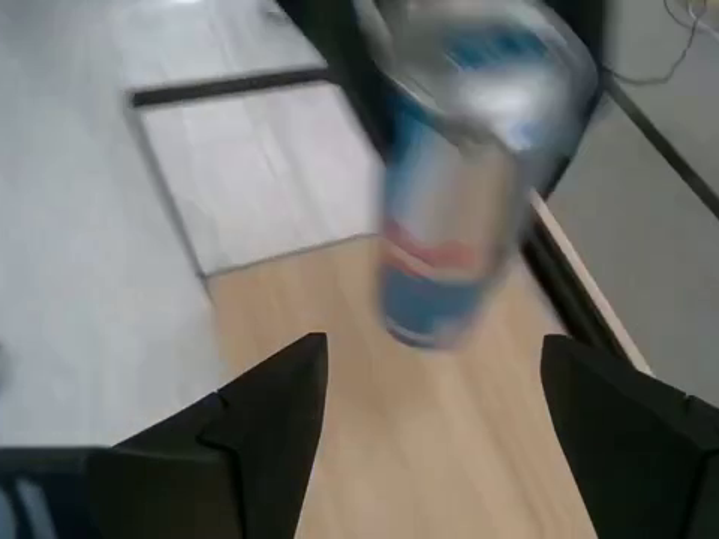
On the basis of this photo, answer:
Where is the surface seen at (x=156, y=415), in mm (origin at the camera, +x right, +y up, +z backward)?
(-126, -91, -309)

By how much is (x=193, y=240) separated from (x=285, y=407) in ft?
1.070

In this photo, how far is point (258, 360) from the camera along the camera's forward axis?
284 mm

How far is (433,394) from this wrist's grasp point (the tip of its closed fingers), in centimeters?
18.2

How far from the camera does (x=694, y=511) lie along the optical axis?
5.7 centimetres

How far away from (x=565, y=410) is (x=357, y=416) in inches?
7.60

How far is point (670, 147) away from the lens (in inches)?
64.46

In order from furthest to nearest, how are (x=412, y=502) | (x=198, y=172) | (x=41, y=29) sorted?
(x=41, y=29)
(x=198, y=172)
(x=412, y=502)

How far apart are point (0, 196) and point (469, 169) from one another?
1.323 feet

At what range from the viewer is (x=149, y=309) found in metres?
0.346

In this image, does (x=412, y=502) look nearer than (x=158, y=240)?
Yes

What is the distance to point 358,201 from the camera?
0.410 meters

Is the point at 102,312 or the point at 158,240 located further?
the point at 158,240

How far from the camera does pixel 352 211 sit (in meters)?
0.404

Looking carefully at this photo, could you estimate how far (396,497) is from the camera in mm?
251

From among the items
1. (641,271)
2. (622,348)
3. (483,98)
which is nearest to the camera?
(483,98)

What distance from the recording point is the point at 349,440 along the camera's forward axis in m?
0.264

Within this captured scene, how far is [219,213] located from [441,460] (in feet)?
0.829

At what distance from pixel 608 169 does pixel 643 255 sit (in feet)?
1.114

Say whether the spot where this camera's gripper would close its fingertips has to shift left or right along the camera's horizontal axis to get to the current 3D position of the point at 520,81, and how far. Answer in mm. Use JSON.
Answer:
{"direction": "right", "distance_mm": 20}

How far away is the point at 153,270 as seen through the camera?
1.189 feet

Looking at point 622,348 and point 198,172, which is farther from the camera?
point 198,172

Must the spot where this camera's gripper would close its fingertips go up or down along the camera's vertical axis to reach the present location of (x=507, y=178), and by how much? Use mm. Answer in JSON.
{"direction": "up", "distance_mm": 43}

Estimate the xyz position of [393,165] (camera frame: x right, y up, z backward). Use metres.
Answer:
(0.010, 0.029, -0.134)

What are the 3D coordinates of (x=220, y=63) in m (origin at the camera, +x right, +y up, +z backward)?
(-0.137, 0.204, -0.488)

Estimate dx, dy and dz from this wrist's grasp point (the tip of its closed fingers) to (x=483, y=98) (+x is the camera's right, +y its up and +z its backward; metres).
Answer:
(0.011, 0.059, -0.002)

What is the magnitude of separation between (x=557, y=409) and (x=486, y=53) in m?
0.085
